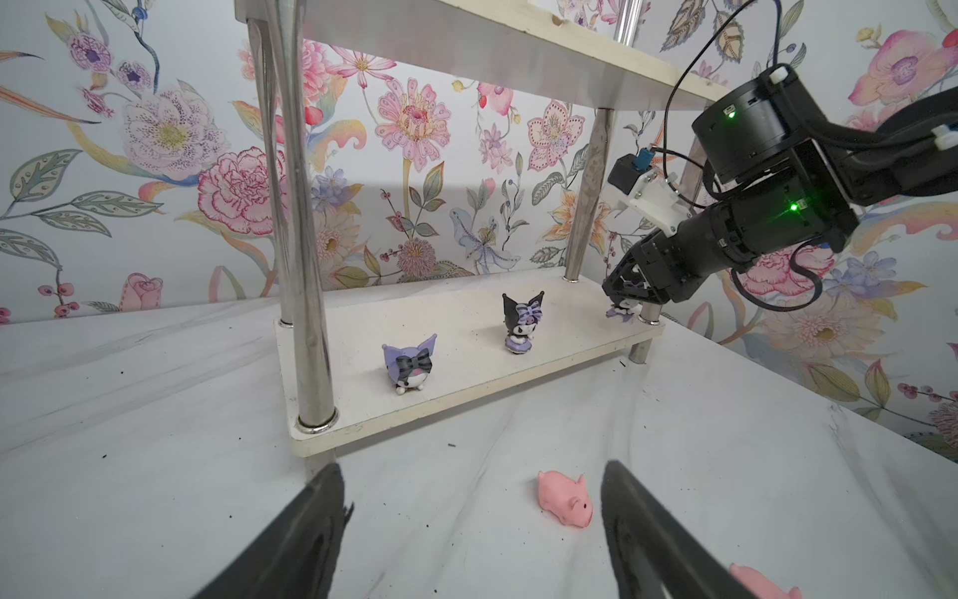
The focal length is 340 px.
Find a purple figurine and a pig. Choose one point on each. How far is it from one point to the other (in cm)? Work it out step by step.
Purple figurine: at (410, 360), depth ≈ 28.3 cm
Pig: at (564, 495), depth ≈ 27.9 cm
Offset in the image plane ≈ 16.5 cm
Depth offset = 28.3 - 27.9 = 0.4 cm
Straight-line distance = sqrt(offset in the image plane^2 + depth offset^2) = sqrt(16.5^2 + 0.4^2) = 16.5 cm
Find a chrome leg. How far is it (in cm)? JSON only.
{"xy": [311, 346], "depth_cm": 23.1}
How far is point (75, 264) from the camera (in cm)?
47.2
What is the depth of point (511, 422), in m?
0.378
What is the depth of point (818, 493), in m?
0.342
